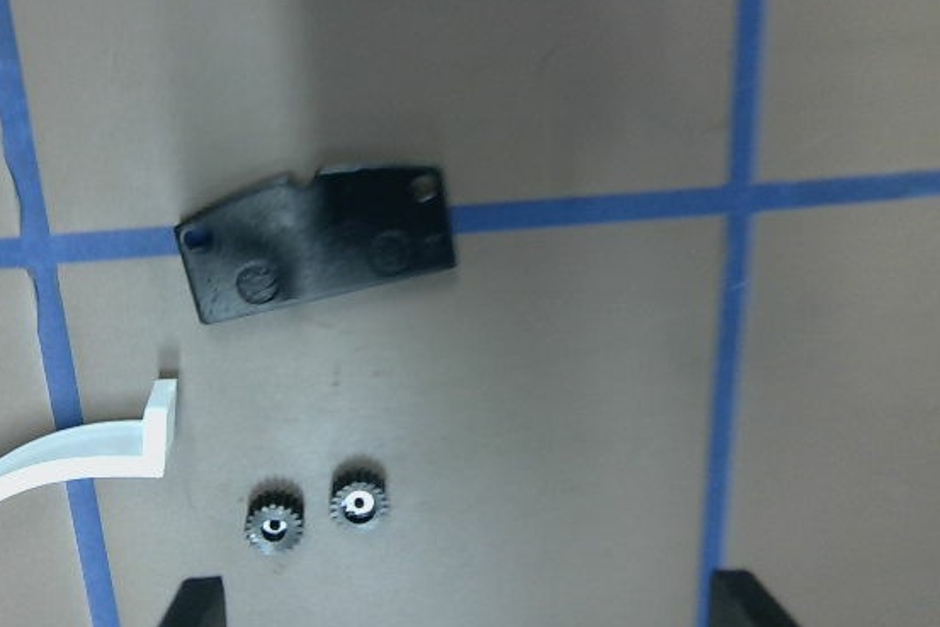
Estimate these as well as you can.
The physical width of the flat black rectangular plate seen at column 317, row 240 comes out to 1.6 inches.
The distance from the camera to the flat black rectangular plate seen at column 317, row 240 is 10.3 inches.
From one end to the other, the flat black rectangular plate seen at column 317, row 240 is roughly 3.5 inches.
